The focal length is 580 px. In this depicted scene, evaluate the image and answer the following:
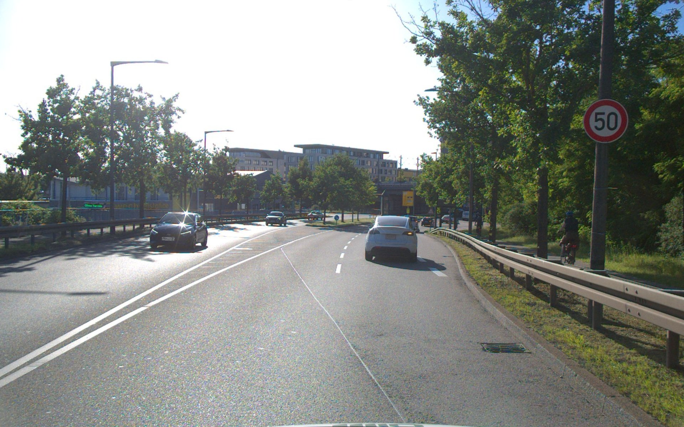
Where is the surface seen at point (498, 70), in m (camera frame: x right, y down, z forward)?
(2.83, -2.50, 10.81)

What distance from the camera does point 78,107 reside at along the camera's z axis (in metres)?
24.2

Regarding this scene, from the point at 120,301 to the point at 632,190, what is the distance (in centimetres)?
2412

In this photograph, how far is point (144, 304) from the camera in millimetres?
9626

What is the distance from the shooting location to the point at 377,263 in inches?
793

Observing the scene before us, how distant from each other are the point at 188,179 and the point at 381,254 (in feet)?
108

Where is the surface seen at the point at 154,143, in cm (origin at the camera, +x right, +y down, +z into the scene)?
(-1196, -390, 3564)

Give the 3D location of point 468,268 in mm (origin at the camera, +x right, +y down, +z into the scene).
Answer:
(3607, 1671, 17205)

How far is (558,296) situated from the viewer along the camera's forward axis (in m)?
9.46

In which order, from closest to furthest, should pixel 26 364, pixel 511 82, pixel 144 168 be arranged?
pixel 26 364 → pixel 511 82 → pixel 144 168

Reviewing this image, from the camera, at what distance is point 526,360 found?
659 cm

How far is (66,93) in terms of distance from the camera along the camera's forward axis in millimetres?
24343

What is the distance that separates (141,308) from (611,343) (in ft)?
22.6

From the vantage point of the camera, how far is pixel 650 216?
87.8 ft

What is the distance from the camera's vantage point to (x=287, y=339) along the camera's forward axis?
7265 mm

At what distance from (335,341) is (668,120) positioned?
22329 mm

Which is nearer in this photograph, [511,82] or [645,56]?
[645,56]

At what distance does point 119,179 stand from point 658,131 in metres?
28.2

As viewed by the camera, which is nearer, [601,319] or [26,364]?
[26,364]

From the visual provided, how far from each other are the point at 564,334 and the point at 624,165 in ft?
72.0

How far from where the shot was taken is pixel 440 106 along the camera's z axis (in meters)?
22.3

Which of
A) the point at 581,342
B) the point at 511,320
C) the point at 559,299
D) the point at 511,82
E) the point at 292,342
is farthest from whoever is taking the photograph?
the point at 511,82

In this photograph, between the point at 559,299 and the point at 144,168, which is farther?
the point at 144,168
